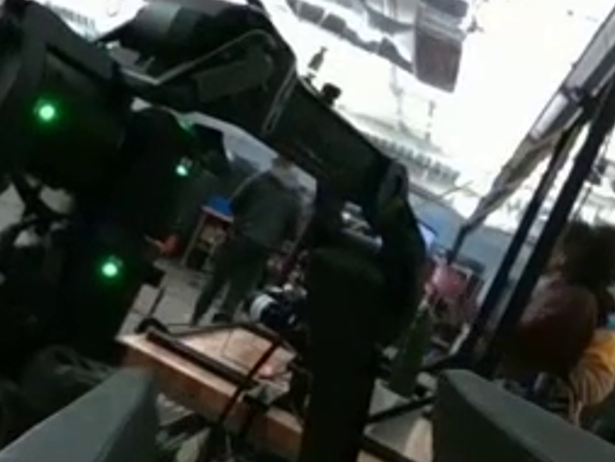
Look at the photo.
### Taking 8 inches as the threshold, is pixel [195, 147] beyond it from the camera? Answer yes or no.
yes

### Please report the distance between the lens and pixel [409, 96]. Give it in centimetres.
It's roughly 498.4 centimetres from the lens.

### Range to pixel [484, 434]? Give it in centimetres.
I'd estimate 8.7 centimetres.

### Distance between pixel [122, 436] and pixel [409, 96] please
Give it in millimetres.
Somewhere around 5017 millimetres.

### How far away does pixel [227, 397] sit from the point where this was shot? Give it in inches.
Looks like 66.8 inches.

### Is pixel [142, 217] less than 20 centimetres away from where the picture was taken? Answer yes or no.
no

